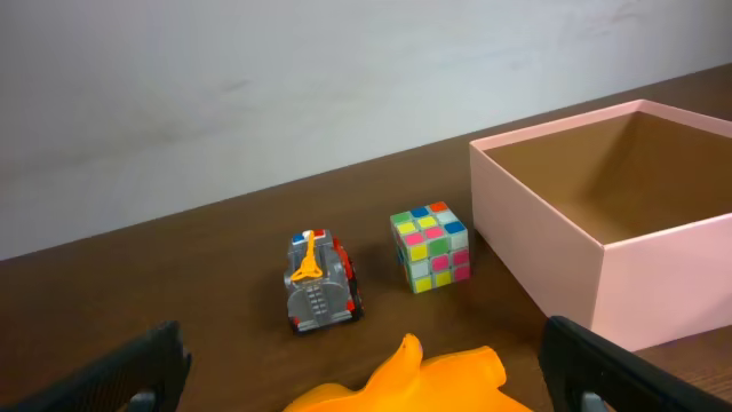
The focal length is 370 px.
### With the yellow toy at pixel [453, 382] as the reference, is the toy car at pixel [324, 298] to its left or right in the image?
left

### Is the multicoloured puzzle cube at pixel [428, 229] situated within 15 centimetres of the tips of the gripper's fingers, straight-line?
no

### If we drive the gripper forward 12 centimetres, do the fingertips go past the point where they'd be even with the yellow toy?
yes

### Would a 30 centimetres advance of the gripper push its fingertips past the spot where they're even with the toy car?
yes

